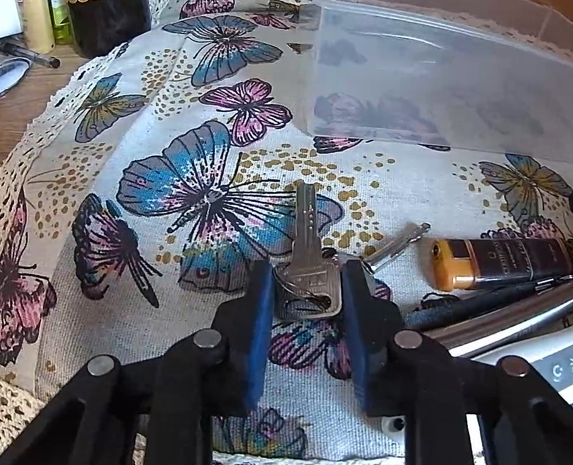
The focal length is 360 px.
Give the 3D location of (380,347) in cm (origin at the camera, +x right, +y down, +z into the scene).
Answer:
(2.1, 2.8, 7.8)

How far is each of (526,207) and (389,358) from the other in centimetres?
14.2

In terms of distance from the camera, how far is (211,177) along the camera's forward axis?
15.5cm

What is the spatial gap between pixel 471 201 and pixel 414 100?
0.190 ft

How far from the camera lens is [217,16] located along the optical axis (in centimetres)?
23.9

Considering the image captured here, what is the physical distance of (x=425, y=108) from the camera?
161 mm

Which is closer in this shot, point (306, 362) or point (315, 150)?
point (306, 362)

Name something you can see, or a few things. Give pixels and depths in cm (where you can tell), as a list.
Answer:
- clear plastic bin (459, 82)
- butterfly cloth (170, 134): 16.7 cm
- metal pen (511, 314): 11.2 cm
- orange-capped tube (499, 264): 12.8 cm

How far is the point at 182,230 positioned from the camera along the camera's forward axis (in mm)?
138

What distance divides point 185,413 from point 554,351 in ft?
0.40

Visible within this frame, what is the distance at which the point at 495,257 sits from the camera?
13.0 cm

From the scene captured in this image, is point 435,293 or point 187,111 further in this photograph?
point 187,111

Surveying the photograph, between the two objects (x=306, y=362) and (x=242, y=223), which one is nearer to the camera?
(x=306, y=362)

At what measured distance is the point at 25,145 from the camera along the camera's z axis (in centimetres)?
15.8

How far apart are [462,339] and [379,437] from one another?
43 mm

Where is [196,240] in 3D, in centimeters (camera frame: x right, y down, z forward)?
(-3.5, 0.4, 13.6)

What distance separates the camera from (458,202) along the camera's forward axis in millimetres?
158

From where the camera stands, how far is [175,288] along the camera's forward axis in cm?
12.3
